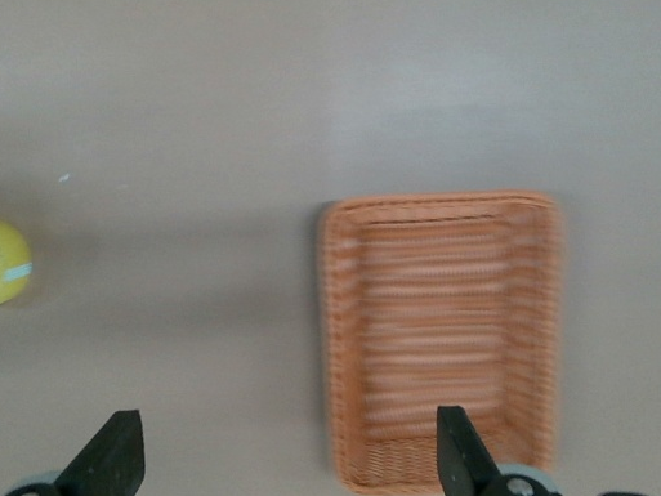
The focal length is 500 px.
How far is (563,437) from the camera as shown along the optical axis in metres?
0.612

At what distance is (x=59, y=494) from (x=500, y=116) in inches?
21.21

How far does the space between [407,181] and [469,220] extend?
0.083m

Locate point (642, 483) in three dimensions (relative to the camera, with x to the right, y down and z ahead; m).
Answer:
(0.384, 0.290, 0.621)

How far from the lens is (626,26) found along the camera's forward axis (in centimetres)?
52.5

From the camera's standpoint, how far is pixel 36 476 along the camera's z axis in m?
0.634

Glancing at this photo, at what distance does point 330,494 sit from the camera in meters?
0.629

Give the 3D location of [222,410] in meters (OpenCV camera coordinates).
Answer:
(-0.133, 0.199, 0.613)

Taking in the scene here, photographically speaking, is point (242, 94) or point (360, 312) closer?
point (242, 94)

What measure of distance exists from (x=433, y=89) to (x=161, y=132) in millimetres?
307

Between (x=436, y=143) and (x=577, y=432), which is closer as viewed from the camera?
(x=436, y=143)

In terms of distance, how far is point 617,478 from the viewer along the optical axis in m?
0.621

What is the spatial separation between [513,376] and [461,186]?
23.1cm

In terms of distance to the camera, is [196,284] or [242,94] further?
[196,284]

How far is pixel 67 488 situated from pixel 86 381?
564 millimetres

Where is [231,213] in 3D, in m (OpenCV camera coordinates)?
(-0.114, -0.040, 0.571)

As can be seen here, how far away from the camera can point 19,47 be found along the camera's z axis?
0.542 metres

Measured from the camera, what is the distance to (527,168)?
0.555 meters

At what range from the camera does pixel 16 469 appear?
0.633 meters

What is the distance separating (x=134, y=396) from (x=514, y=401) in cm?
45.8

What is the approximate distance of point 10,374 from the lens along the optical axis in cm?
61.2
